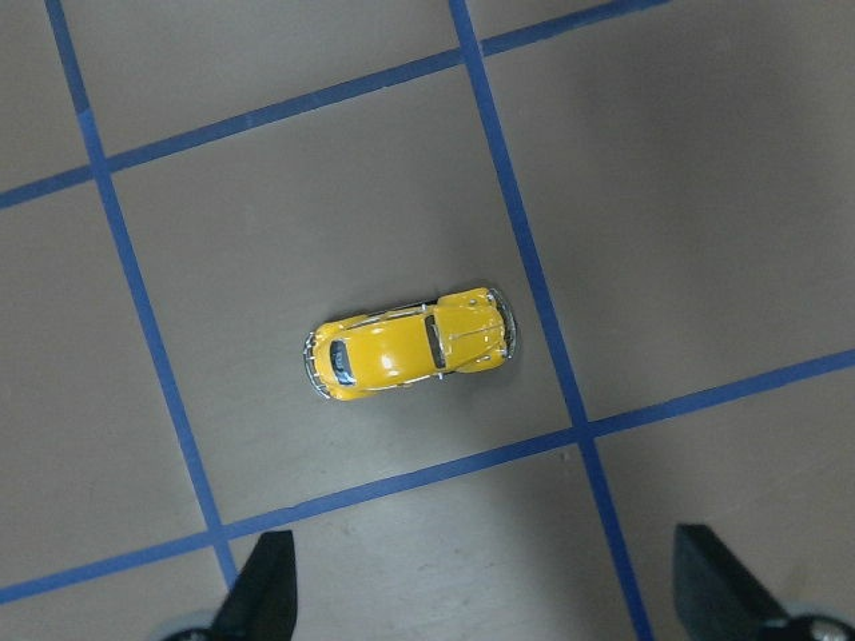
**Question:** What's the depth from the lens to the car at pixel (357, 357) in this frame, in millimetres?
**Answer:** 368 millimetres.

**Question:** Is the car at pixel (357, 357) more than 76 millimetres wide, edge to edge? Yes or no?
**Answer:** No.

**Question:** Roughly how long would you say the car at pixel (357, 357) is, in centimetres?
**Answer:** 13.3 centimetres.

